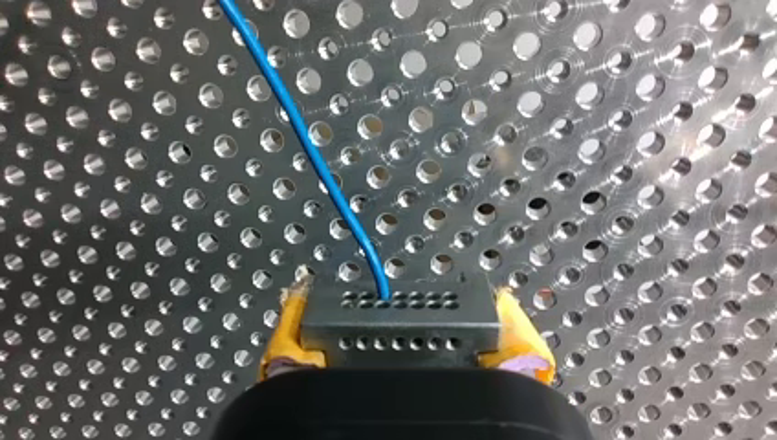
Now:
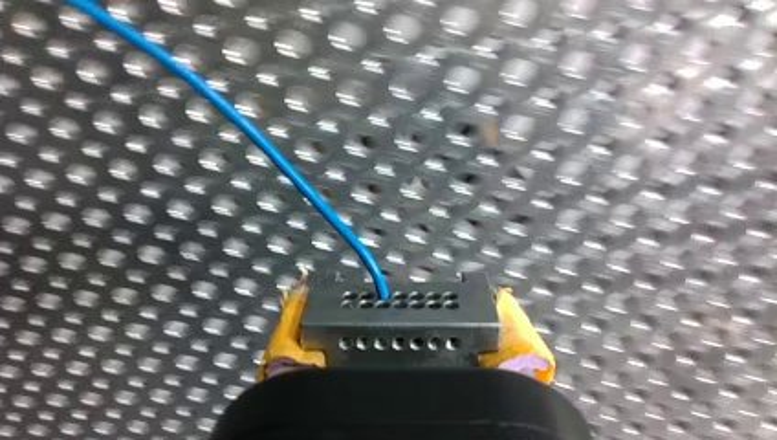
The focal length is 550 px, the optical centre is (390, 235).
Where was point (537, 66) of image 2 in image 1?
out of view
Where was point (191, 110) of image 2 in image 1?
[415, 170]
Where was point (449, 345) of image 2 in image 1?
moved
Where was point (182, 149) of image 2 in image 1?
[400, 207]
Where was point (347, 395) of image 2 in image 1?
on the gripper
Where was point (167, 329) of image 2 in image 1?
hidden
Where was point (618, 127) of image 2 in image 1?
out of view
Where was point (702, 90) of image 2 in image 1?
out of view
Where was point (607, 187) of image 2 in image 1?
out of view
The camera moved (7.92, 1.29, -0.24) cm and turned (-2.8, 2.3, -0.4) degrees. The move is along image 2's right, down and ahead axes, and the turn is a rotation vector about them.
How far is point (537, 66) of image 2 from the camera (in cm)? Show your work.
Same point in image 1: out of view, so can't triangulate
Depth by eye ≈ 19.6 cm
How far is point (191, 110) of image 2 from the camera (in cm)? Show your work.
Same point in image 1: (415, 170)
Lens distortion: small
With the camera's turn undone = (415, 170) rotated by (2.8, -2.3, 0.4) degrees = (394, 143)
Parallax in x = 394 − 191 = 203 px
Pixels from centre = 394 − 390 = 4 px
Depth = (focal length × move right − pixels from centre × move ahead) / parallax = (550 × 7.92 − 4 × (-0.24)) / 203 = (4356 − (-0.96)) / 203 = 4356.96 / 203 = 21.5 cm
